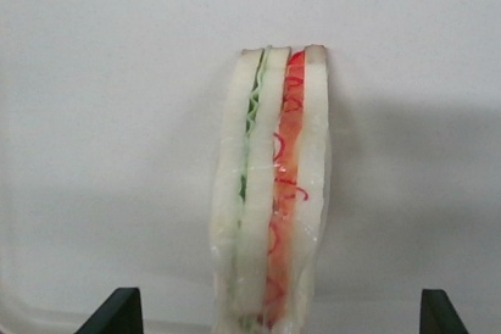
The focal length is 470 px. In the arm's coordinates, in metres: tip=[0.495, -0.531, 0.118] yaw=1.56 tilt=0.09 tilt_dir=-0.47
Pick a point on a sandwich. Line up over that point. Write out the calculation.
Sandwich: pixel (266, 211)
Going straight down, the gripper lands at: (292, 259)
Gap right in the picture ≈ -0.011 m
Gap up in the picture ≈ 0.017 m
Picture right, in the arm's axes = (cos(yaw), sin(yaw)) = (cos(1.56), sin(1.56)) = (0.011, 1.000)
Picture up, in the arm's axes = (-sin(yaw), cos(yaw)) = (-1.000, 0.011)
Move = gap right × picture right + gap up × picture up = -0.011 × (0.011, 1.000) + 0.017 × (-1.000, 0.011) = (-0.017, -0.011) m
Goal = tip + move = (0.495, -0.531) + (-0.017, -0.011) = (0.478, -0.542) m
Length of the move = √((-0.017)² + (-0.011)²) = 0.02025 m
Already lined up (within 0.02 m)? 0.02025 ≥ 0.02, so no
